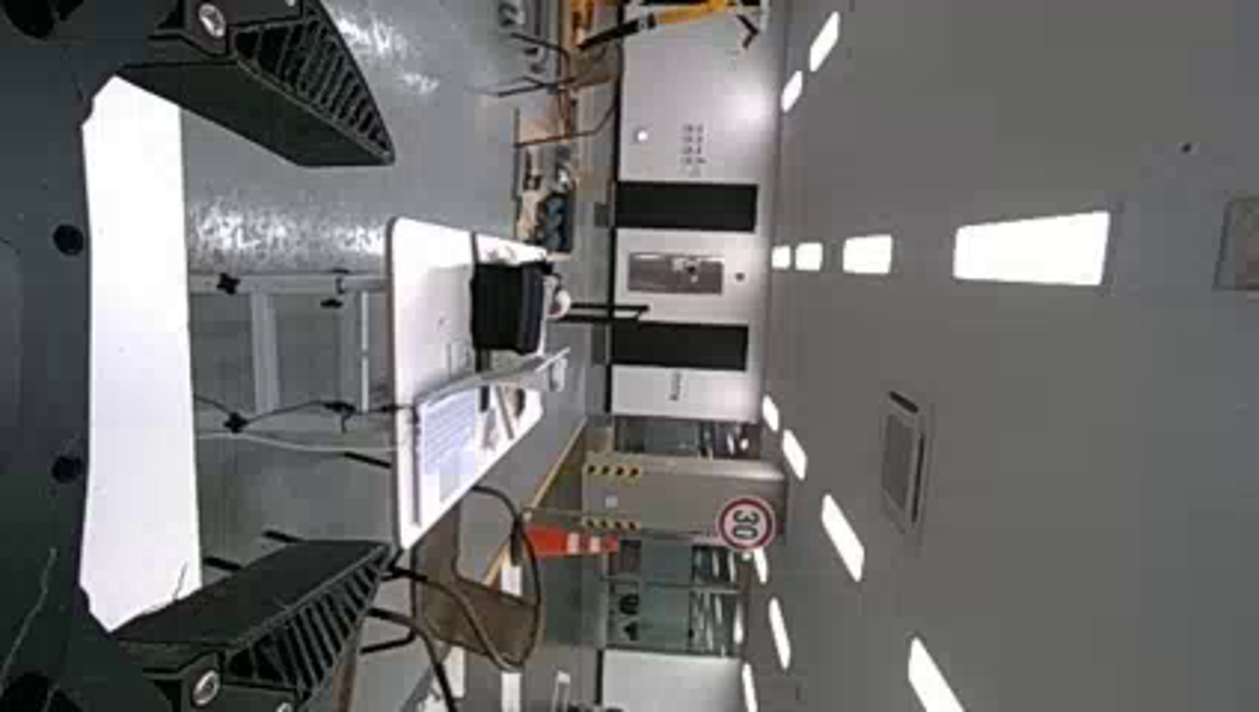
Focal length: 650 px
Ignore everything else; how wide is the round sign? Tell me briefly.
Measured across, the round sign comes to 0.44m.
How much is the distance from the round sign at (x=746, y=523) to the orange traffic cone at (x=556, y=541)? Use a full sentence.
Taking depth into account, the round sign at (x=746, y=523) and the orange traffic cone at (x=556, y=541) are 1.54m apart.
